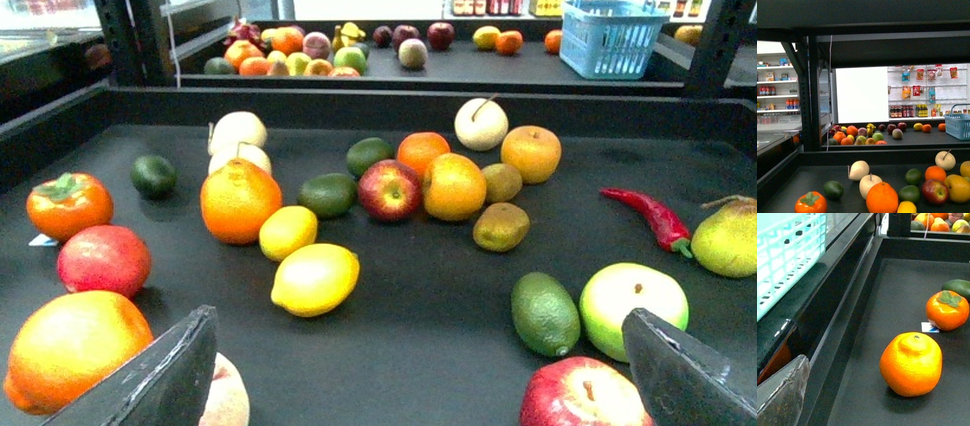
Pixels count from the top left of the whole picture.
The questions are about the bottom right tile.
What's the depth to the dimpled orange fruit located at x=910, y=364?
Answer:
383mm.
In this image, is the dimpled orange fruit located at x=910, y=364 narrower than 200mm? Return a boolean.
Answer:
True
